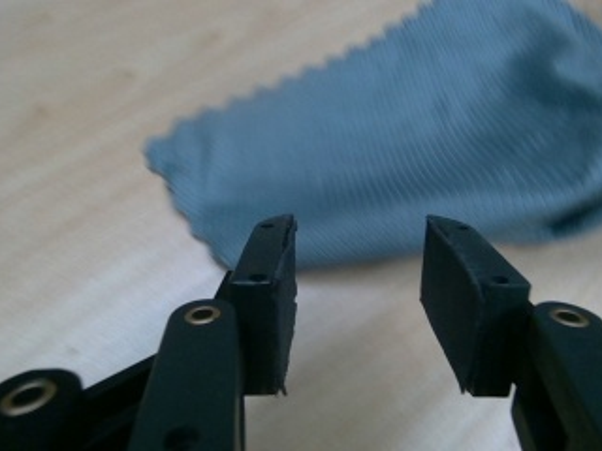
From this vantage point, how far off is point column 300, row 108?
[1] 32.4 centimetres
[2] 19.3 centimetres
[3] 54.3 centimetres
2

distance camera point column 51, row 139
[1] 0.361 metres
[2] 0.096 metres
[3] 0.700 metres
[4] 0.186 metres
4

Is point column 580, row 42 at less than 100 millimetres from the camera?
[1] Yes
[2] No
2

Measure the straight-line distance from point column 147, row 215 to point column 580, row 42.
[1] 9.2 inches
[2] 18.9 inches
1

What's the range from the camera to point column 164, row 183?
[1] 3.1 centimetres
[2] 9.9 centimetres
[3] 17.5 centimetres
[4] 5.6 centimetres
3

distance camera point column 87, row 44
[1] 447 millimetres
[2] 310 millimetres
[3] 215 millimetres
3

